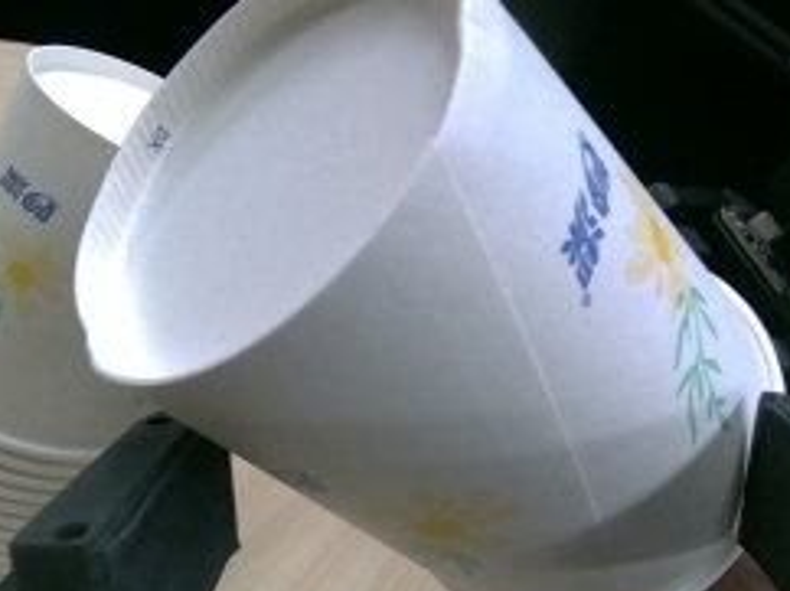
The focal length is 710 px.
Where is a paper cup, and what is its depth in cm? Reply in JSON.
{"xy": [416, 295], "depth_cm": 6.7}
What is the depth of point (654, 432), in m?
0.08
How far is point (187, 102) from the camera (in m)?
0.10
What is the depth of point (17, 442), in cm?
17.2
